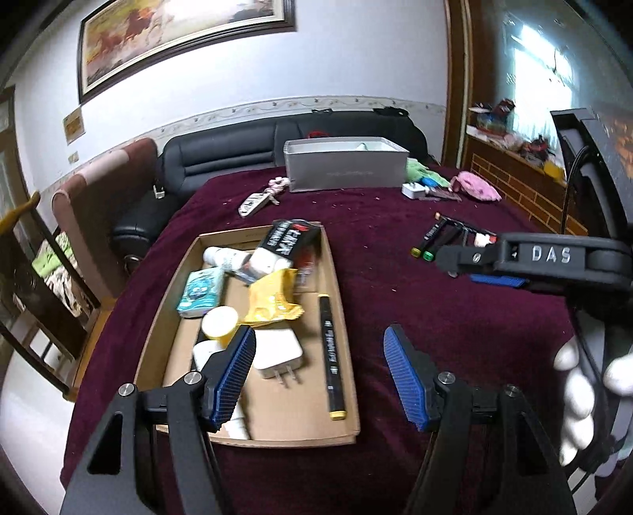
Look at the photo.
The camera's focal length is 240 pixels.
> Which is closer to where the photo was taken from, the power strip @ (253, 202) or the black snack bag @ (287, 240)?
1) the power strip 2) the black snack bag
2
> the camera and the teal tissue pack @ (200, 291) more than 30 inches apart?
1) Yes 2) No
2
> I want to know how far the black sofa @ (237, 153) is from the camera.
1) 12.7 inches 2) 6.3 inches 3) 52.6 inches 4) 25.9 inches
3
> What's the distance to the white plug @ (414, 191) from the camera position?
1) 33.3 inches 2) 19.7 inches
2
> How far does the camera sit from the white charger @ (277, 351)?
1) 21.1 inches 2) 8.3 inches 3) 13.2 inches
2
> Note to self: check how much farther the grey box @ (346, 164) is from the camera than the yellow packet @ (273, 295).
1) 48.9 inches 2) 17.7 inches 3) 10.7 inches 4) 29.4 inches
3
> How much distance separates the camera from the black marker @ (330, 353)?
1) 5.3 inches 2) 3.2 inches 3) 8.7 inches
3
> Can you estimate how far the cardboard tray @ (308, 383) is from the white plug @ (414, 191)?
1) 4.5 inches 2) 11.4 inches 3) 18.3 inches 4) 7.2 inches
3
